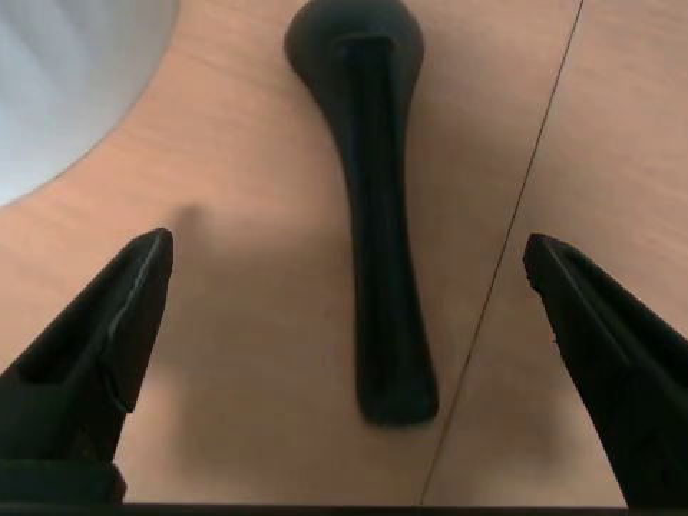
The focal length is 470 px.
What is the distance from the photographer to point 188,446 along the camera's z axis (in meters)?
0.154

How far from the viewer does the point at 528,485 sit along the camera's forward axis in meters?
0.155

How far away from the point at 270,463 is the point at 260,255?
0.070 meters

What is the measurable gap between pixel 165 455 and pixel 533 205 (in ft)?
0.508

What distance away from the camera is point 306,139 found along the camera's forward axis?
0.565 ft

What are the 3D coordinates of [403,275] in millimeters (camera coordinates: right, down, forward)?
(19, 6, 157)

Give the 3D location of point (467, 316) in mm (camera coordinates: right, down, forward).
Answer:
(43, 20, 167)

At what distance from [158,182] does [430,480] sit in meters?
0.139

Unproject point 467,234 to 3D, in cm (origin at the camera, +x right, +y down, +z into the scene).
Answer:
(4.5, -0.9, 17.3)

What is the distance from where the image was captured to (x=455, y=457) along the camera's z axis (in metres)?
0.156

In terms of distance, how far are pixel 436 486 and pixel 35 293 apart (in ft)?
0.507

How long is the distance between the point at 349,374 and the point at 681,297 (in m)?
0.117

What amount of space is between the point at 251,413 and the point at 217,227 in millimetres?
65

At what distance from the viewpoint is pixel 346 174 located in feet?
0.552

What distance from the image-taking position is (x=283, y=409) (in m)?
0.156

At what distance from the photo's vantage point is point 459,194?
17.6 centimetres

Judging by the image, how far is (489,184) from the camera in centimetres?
17.5

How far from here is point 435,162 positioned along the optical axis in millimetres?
179
